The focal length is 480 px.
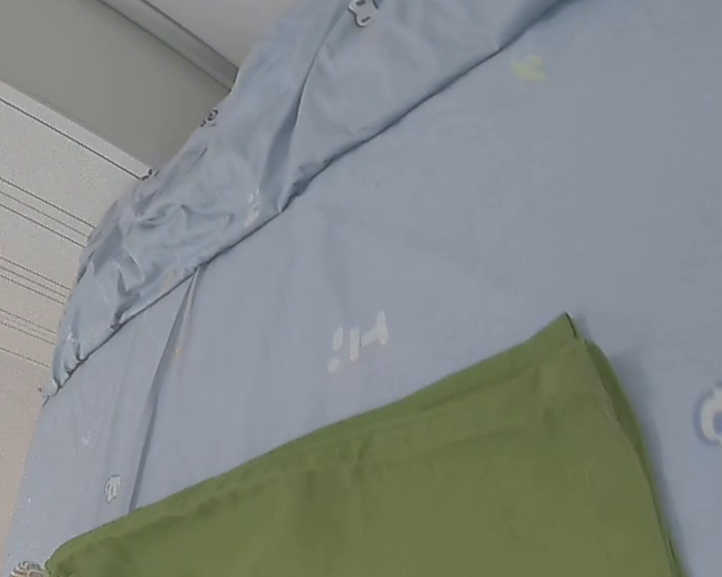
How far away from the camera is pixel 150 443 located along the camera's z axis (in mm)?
470

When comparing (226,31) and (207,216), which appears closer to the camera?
(207,216)

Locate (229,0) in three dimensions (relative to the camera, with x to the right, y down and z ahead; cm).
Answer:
(-36.8, -86.8, 136.3)

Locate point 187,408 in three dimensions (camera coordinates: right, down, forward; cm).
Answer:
(-17.0, 11.1, 44.1)

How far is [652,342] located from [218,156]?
1.715 feet

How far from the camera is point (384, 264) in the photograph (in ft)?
1.10

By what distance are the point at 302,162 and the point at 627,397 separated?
0.38m

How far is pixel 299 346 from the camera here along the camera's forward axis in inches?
14.01

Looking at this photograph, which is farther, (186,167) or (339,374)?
(186,167)

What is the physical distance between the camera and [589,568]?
0.14 metres

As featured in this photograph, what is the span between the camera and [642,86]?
260 mm

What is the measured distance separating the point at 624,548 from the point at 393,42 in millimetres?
428

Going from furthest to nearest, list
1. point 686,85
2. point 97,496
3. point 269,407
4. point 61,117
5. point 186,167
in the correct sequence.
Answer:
point 61,117 > point 186,167 > point 97,496 > point 269,407 > point 686,85

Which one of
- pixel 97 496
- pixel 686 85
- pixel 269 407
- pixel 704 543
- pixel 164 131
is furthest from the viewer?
pixel 164 131

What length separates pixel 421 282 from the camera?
300 mm

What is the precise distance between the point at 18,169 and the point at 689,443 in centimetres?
153.3

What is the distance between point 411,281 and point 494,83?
178 mm

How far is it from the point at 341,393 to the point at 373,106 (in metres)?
0.27

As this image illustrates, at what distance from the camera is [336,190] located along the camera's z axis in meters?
0.45

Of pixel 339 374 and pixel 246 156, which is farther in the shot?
pixel 246 156

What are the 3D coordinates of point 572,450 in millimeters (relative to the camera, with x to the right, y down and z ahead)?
(84, 60, 173)

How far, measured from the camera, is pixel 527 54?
0.36 m

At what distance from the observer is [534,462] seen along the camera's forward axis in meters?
0.18
